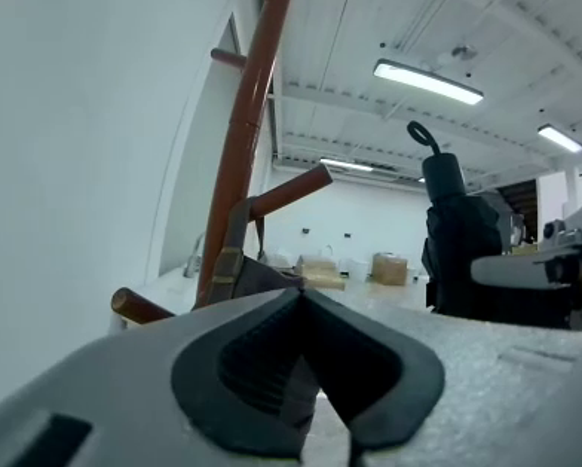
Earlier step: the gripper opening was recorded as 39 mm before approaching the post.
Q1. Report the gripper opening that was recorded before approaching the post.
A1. 39 mm

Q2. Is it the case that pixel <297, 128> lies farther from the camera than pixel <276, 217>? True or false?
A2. false

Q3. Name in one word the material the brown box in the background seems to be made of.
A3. Cardboard

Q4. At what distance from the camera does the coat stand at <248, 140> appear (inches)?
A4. approx. 7.7 in

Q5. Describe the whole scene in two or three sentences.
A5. A low, upward-tilted view shows a white-walled room with a white beamed ceiling and bright strip lights. A reddish-brown post with pegs stands on the left with a dark strap hanging from one peg, and a black object with a loop on top is on the right. Dark gripper fingers are in the foreground, and boxes and other items sit in the background.

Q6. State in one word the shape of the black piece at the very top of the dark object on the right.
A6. Loop

